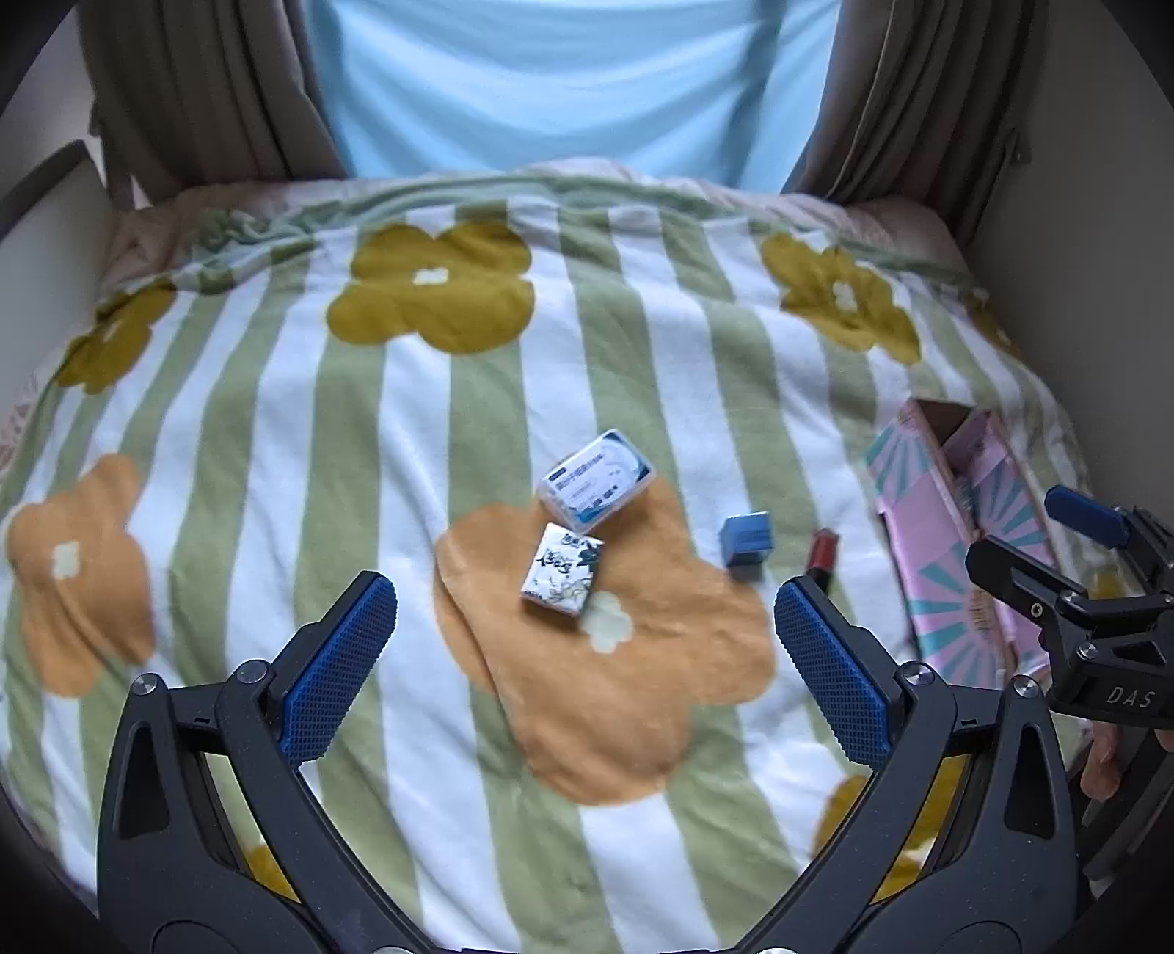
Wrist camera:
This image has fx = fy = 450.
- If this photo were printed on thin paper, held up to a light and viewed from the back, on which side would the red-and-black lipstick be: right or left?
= left
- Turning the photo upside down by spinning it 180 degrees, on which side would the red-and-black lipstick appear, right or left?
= left
